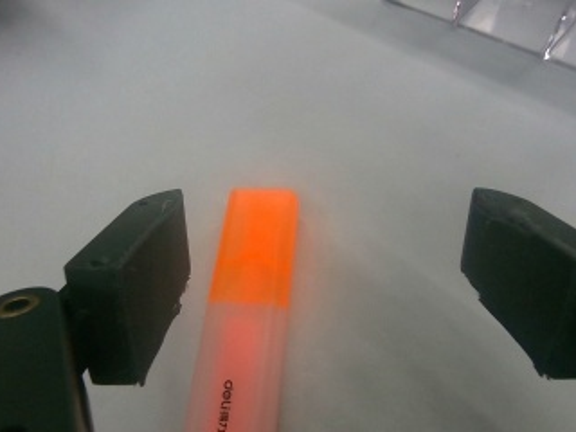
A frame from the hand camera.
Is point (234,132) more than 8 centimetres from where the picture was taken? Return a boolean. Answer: True
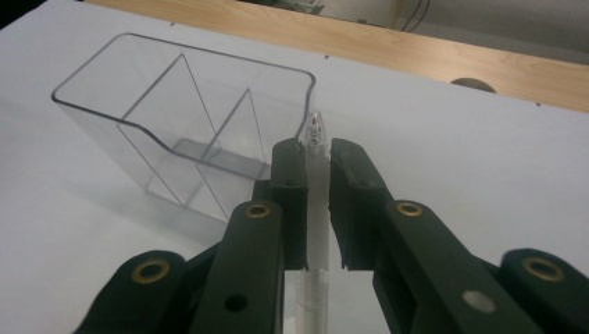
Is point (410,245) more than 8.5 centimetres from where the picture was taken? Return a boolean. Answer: False
